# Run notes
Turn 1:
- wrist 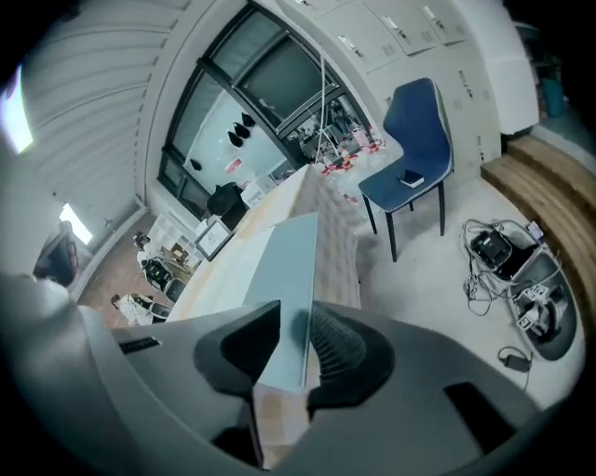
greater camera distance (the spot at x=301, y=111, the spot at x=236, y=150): The spot at x=236, y=150
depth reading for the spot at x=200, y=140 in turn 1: 1.71 metres
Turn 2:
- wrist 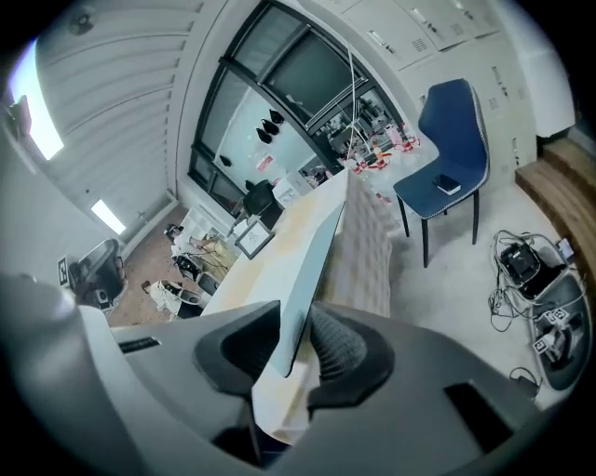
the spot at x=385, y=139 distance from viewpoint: 1.38 metres
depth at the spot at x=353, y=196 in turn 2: 0.41 metres
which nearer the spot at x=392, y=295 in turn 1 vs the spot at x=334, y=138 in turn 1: The spot at x=392, y=295 in turn 1
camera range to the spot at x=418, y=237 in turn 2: 0.82 metres
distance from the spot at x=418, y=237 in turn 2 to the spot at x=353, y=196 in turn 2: 0.82 metres
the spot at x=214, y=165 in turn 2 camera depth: 2.38 metres
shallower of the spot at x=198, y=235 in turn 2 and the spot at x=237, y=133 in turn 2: The spot at x=237, y=133 in turn 2
